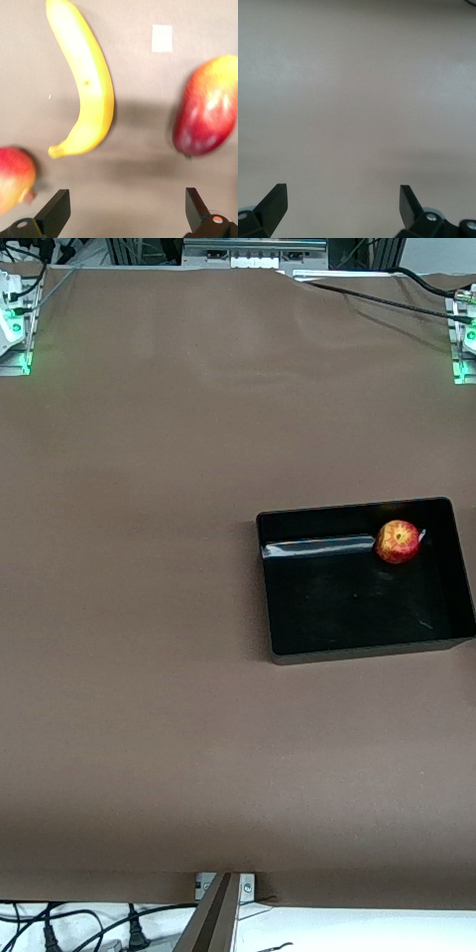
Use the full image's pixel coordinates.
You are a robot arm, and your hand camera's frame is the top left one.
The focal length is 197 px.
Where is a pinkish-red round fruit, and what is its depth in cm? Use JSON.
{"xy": [3, 180], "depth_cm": 22.1}
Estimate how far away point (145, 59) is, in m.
0.24
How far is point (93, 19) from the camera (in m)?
0.23
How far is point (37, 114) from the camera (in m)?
0.26
